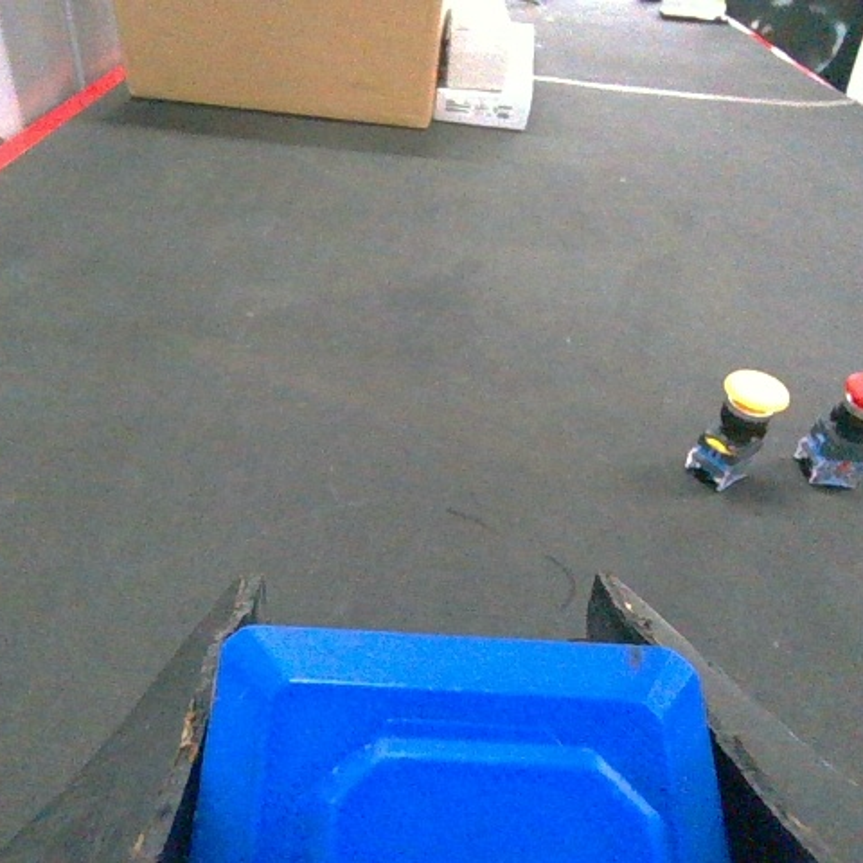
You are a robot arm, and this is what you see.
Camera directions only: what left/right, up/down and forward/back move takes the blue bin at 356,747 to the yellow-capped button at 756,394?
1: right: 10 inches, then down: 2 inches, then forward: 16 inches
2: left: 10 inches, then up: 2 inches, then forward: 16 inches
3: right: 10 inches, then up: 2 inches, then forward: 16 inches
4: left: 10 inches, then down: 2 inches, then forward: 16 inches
3: right: 10 inches, then up: 2 inches, then forward: 16 inches
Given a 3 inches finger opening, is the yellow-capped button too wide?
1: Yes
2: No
2: No
